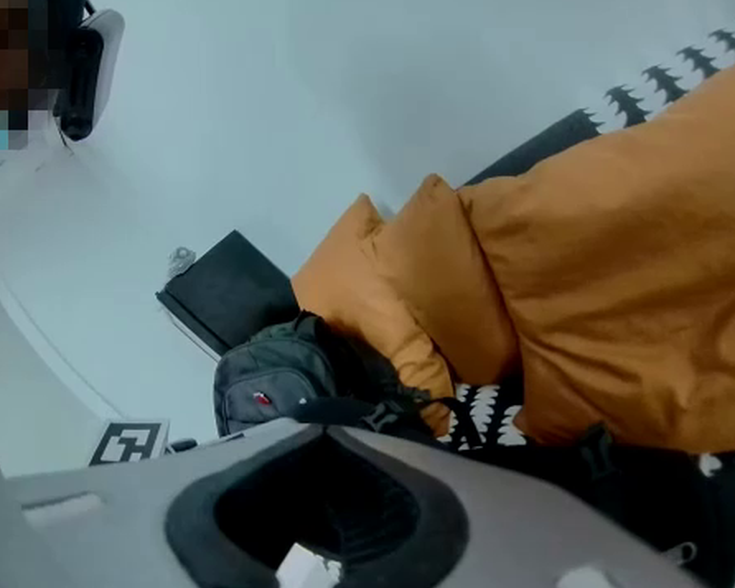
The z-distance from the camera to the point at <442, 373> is 0.46 metres.
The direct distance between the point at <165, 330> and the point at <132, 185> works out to 0.91 metres.
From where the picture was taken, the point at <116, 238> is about 1.04 metres away.
